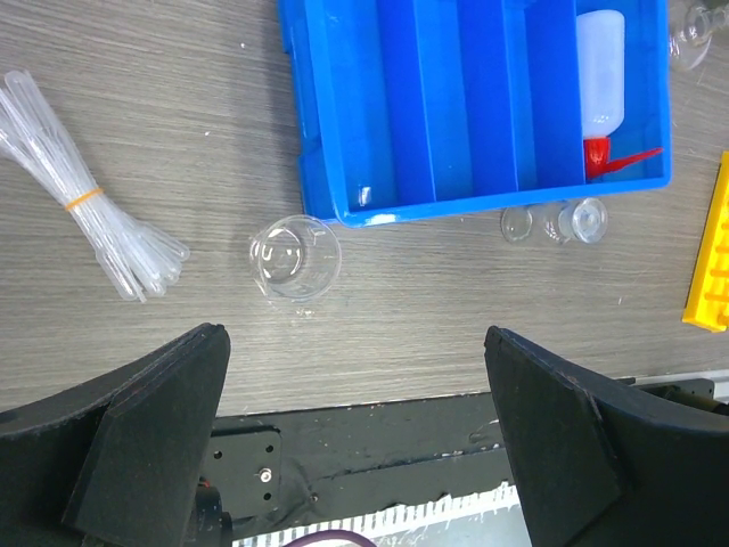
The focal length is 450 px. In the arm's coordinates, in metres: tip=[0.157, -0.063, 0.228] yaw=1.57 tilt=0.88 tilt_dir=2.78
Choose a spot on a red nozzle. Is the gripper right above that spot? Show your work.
Red nozzle: pixel (598, 164)
Where the gripper would land: (244, 280)
Error right in the image ≈ 0.337 m
Error up in the image ≈ 0.109 m
Image right, in the arm's axes = (cos(yaw), sin(yaw)) = (cos(1.57), sin(1.57)) = (0.001, 1.000)
Image up, in the arm's axes = (-sin(yaw), cos(yaw)) = (-1.000, 0.001)
Move = error right × image right + error up × image up = 0.337 × (0.001, 1.000) + 0.109 × (-1.000, 0.001) = (-0.109, 0.337) m
Goal = tip + move = (0.157, -0.063) + (-0.109, 0.337) = (0.048, 0.274) m
Distance to move = √((-0.109)² + 0.337²) = 0.354 m
Lined up (within 0.02 m)? 0.354 ≥ 0.02, so no
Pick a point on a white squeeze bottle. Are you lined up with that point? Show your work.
White squeeze bottle: pixel (600, 29)
Where the gripper would land: (244, 280)
Error right in the image ≈ 0.314 m
Error up in the image ≈ 0.228 m
Image right, in the arm's axes = (cos(yaw), sin(yaw)) = (cos(1.57), sin(1.57)) = (0.001, 1.000)
Image up, in the arm's axes = (-sin(yaw), cos(yaw)) = (-1.000, 0.001)
Move = error right × image right + error up × image up = 0.314 × (0.001, 1.000) + 0.228 × (-1.000, 0.001) = (-0.228, 0.314) m
Goal = tip + move = (0.157, -0.063) + (-0.228, 0.314) = (-0.071, 0.251) m
Distance to move = √((-0.228)² + 0.314²) = 0.388 m
Lined up (within 0.02 m)? 0.388 ≥ 0.02, so no
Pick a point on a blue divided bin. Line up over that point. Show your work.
Blue divided bin: pixel (439, 105)
Where the gripper would land: (244, 280)
Error right in the image ≈ 0.174 m
Error up in the image ≈ 0.154 m
Image right, in the arm's axes = (cos(yaw), sin(yaw)) = (cos(1.57), sin(1.57)) = (0.001, 1.000)
Image up, in the arm's axes = (-sin(yaw), cos(yaw)) = (-1.000, 0.001)
Move = error right × image right + error up × image up = 0.174 × (0.001, 1.000) + 0.154 × (-1.000, 0.001) = (-0.154, 0.174) m
Goal = tip + move = (0.157, -0.063) + (-0.154, 0.174) = (0.003, 0.111) m
Distance to move = √((-0.154)² + 0.174²) = 0.232 m
Already lined up (within 0.02 m)? 0.232 ≥ 0.02, so no
